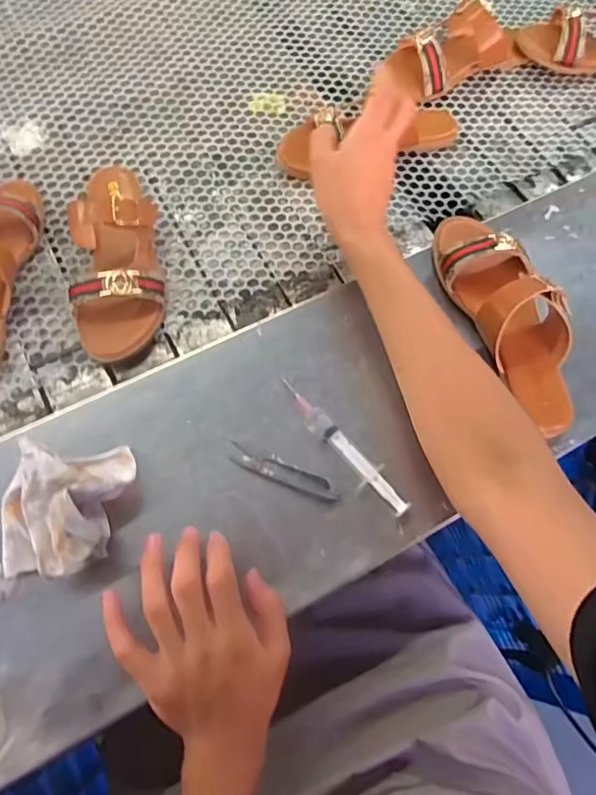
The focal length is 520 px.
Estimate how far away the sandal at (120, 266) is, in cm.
53.5
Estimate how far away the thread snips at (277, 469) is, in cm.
45.7
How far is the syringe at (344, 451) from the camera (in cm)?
46.7
